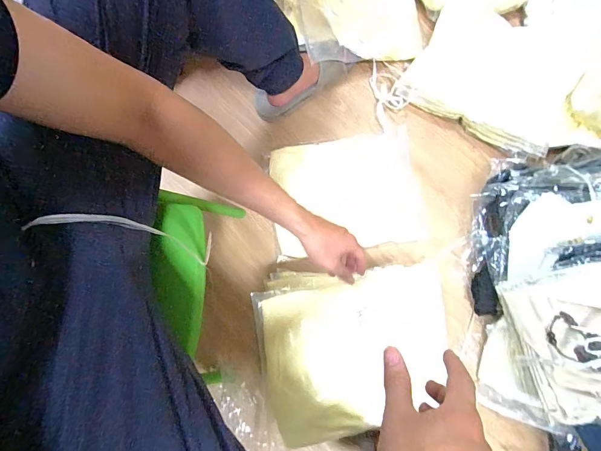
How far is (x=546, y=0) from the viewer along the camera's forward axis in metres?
0.792

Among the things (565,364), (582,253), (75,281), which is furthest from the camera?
(582,253)

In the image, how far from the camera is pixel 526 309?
548 mm

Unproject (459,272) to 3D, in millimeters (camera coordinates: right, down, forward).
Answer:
(323, 95, 684)

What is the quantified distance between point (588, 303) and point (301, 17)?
0.729 metres

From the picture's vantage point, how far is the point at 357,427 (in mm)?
536

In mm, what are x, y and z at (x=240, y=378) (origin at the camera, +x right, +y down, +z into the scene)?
(-112, 285, 628)

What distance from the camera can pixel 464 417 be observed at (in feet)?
0.745

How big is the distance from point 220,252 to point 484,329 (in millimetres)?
565

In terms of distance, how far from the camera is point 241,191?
16.32 inches

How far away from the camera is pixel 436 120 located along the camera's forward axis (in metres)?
0.749

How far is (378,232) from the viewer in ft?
2.342

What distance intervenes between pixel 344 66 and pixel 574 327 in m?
0.642

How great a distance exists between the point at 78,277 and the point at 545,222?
71.7cm

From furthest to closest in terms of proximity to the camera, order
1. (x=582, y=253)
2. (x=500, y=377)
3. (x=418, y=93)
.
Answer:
(x=418, y=93), (x=500, y=377), (x=582, y=253)

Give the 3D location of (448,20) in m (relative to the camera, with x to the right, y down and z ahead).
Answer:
(0.335, -0.463, 0.762)

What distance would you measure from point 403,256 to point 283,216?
35.7 centimetres

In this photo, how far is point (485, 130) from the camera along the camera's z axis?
0.719m

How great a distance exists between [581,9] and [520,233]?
0.572 meters

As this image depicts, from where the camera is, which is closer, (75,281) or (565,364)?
(75,281)

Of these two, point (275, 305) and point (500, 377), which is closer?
point (275, 305)

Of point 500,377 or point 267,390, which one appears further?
point 500,377

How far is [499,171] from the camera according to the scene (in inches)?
25.89
